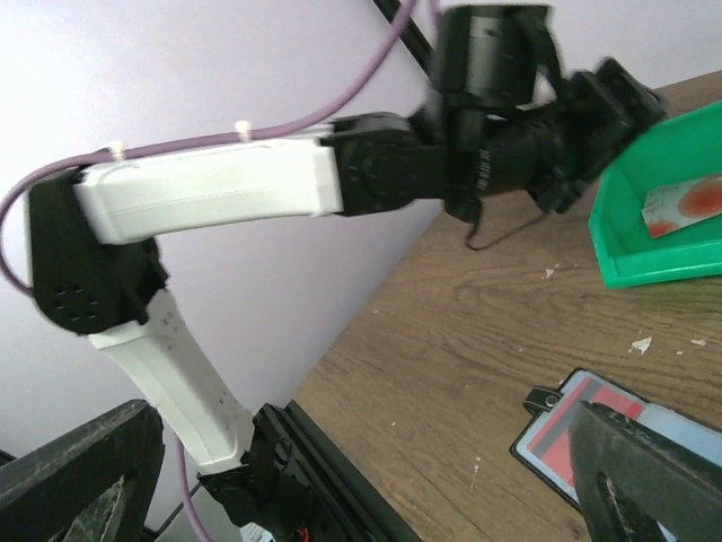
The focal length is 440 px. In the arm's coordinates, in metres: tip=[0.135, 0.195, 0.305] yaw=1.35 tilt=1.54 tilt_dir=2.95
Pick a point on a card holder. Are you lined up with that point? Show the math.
Card holder: at (552, 436)
Going straight down, the gripper lands: below the image
Error right in the image ≈ -0.025 m
Error up in the image ≈ 0.201 m
Image right, in the arm's axes = (cos(yaw), sin(yaw)) = (cos(1.35), sin(1.35)) = (0.219, 0.976)
Image up, in the arm's axes = (-sin(yaw), cos(yaw)) = (-0.976, 0.219)
Move = error right × image right + error up × image up = -0.025 × (0.219, 0.976) + 0.201 × (-0.976, 0.219) = (-0.202, 0.020) m
Goal = tip + move = (0.135, 0.195) + (-0.202, 0.020) = (-0.067, 0.215) m
Distance to move = √((-0.202)² + 0.020²) = 0.203 m
Lined up (within 0.02 m)? 0.203 ≥ 0.02, so no
